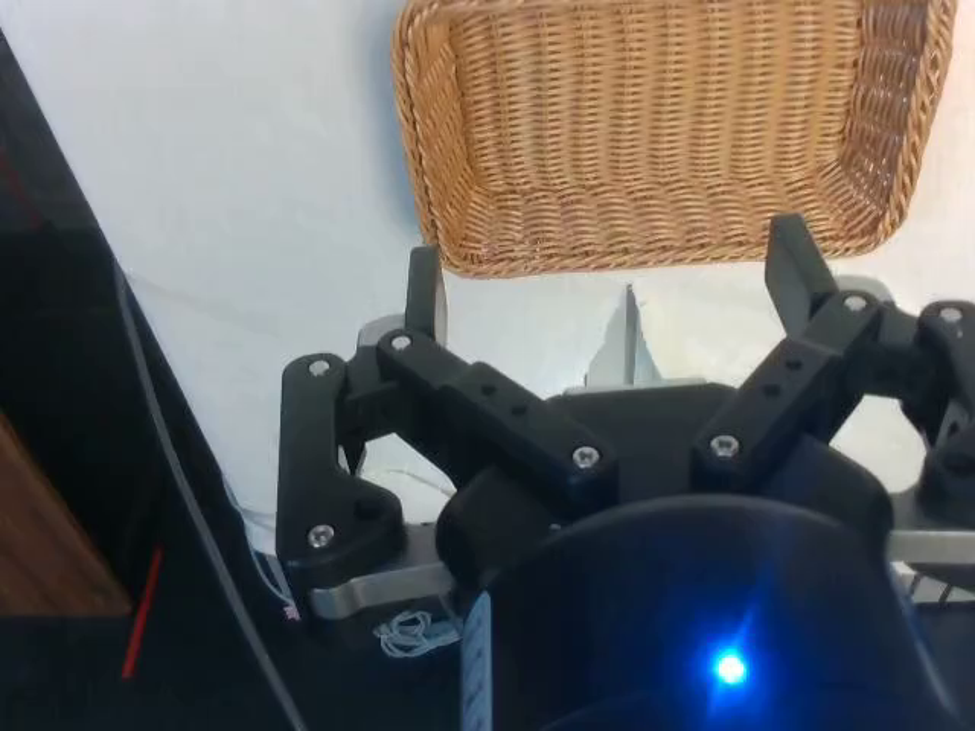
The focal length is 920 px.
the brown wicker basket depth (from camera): 23.1 in
